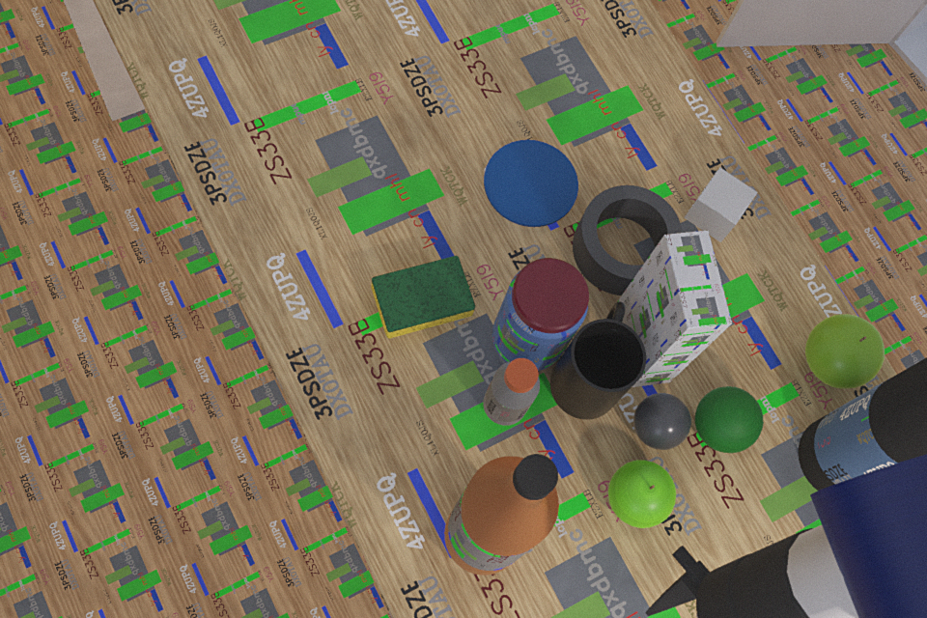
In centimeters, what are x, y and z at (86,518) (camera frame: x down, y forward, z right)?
(36.9, 185.6, -66.6)

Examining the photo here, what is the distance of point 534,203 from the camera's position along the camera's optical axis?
3.752 ft

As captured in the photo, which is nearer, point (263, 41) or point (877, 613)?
point (877, 613)

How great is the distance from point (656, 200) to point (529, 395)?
0.897ft

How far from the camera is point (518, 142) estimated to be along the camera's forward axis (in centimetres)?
116.7

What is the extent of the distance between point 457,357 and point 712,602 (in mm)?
452

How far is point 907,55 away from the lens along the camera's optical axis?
2377mm

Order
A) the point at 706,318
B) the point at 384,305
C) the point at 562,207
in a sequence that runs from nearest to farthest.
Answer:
1. the point at 706,318
2. the point at 384,305
3. the point at 562,207

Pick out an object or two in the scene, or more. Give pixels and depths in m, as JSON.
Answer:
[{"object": "bottle", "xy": [512, 391], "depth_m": 0.975}, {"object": "jar", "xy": [541, 312], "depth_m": 0.964}]

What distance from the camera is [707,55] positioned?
233.7cm

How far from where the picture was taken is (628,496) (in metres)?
0.99

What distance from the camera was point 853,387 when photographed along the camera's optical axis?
107.9 cm

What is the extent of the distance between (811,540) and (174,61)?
86.0cm

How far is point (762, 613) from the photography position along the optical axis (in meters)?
0.64

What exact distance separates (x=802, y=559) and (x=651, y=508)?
38.4 centimetres

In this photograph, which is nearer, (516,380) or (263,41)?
(516,380)

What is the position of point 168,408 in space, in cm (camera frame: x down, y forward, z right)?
(18.4, 193.8, -54.4)

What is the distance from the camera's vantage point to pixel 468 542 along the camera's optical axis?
0.89 m
